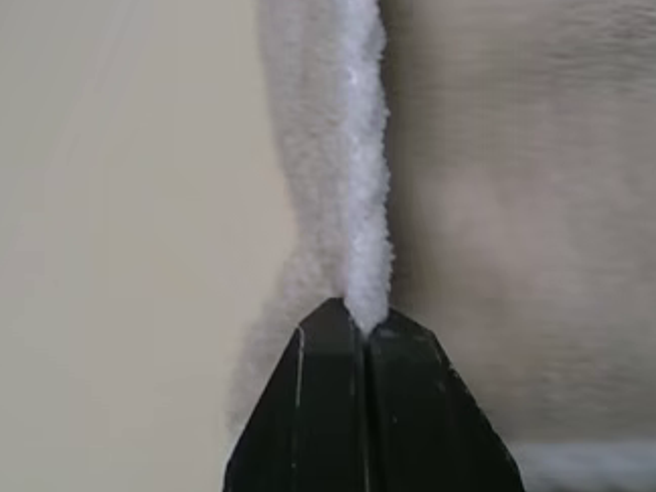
<question>Distance, the surface at <509, 373> to the surface at <331, 79> in millimetres?</question>
<answer>65 millimeters</answer>
<question>Looking at this photo, is the surface at <331, 79> or the surface at <361, 379> farther from where the picture was taken?</question>
<answer>the surface at <331, 79></answer>
<question>Between the surface at <306, 395> and the surface at <509, 373>, which is nearer the lens?</question>
<answer>the surface at <306, 395></answer>
<question>Where along the depth axis is the surface at <314, 169>, counting from the camera in millimetres?</question>
<answer>155 millimeters</answer>
<question>How far does the camera sit from the surface at <134, 102> in millimetres?</question>
<answer>158 millimeters</answer>
<question>From this vantage point, how far off is the surface at <523, 389> in millimetres?</question>
<answer>151 millimeters</answer>
